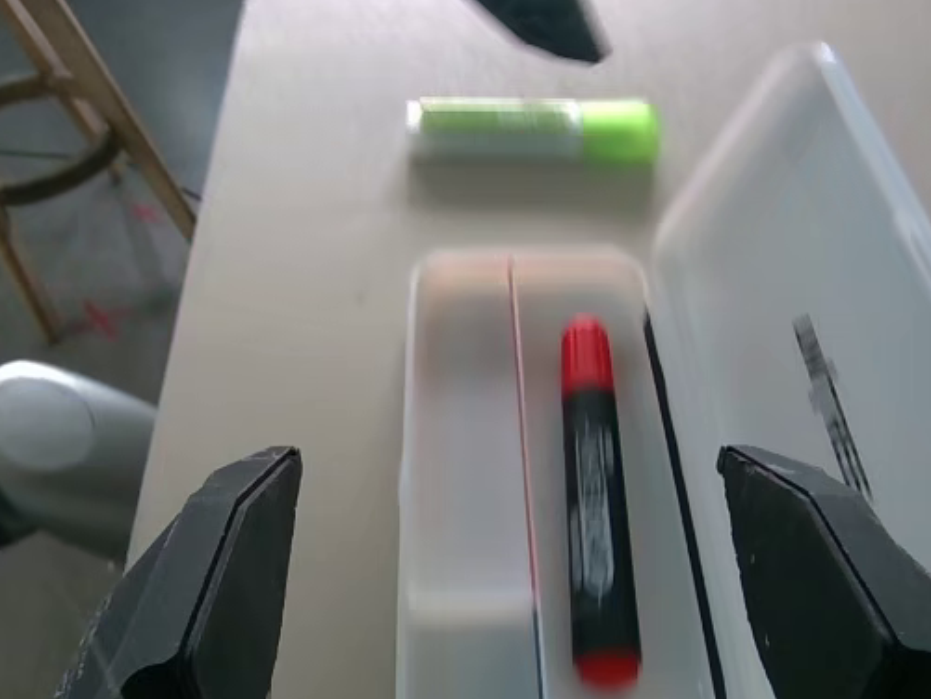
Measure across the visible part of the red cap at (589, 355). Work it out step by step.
Real size ≈ 1.6 cm
Endpoints: (562, 355), (608, 355)
Size in the image = 608 − 562 = 46 px
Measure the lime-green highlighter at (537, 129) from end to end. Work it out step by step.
Real size ≈ 11.2 cm
Endpoints: (407, 126), (659, 132)
Size in the image = √((659 − 407)² + (132 − 126)²) = 252 px
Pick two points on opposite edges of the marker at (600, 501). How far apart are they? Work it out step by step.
Real size ≈ 1.7 cm
Endpoints: (568, 504), (626, 500)
Size in the image = √((626 − 568)² + (504 − 500)²) = 58 px
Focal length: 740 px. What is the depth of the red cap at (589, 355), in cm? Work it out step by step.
Distance = focal length × real size / size in the image = 740 × 1.6 / 46 = 25.7 cm
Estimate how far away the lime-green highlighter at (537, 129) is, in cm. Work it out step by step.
Distance = focal length × real size / size in the image = 740 × 11.2 / 252 = 32.9 cm
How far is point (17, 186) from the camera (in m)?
1.102
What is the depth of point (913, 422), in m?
0.154
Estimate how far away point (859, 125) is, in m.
0.182
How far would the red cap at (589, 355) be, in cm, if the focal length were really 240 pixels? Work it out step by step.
Distance = focal length × real size / size in the image = 240 × 1.6 / 46 = 8.3 cm
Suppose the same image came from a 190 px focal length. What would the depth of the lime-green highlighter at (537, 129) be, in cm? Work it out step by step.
Distance = focal length × real size / size in the image = 190 × 11.2 / 252 = 8.4 cm
